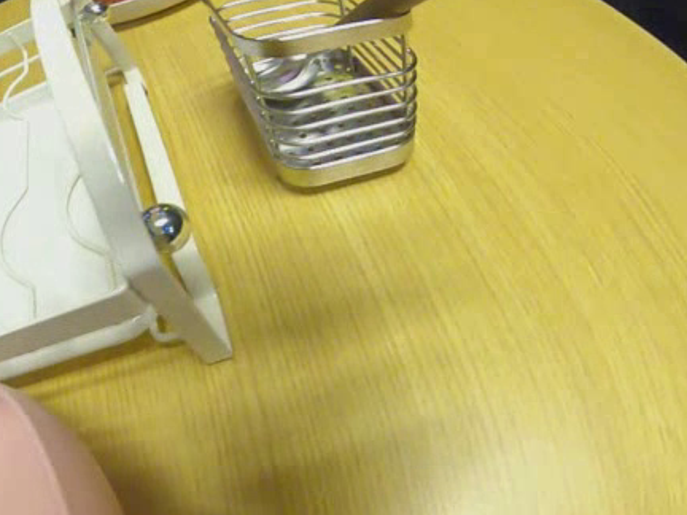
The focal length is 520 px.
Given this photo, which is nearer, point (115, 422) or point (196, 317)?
point (196, 317)

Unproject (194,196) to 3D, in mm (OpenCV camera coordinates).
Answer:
(-74, -37, 260)

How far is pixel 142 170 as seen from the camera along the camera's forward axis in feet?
0.88

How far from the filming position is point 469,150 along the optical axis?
0.26m

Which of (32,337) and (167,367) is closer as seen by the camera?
(32,337)

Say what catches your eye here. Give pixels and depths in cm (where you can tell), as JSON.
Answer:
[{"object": "wire basket", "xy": [328, 80]}, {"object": "wooden table", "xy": [519, 358], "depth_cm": 20.3}]

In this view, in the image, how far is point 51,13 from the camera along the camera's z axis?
0.15 metres

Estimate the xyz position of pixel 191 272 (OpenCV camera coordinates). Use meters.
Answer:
(-0.066, 0.007, 0.222)

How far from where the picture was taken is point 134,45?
14.11 inches

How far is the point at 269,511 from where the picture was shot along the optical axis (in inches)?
6.72

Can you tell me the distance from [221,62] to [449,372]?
0.26 metres

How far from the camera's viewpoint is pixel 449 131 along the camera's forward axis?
272 millimetres

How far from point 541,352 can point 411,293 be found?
0.206ft

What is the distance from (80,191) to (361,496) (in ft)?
0.76

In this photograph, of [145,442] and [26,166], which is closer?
[145,442]

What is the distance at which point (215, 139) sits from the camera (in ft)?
0.93

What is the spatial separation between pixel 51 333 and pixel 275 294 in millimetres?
99

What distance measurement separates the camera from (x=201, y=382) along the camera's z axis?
201mm
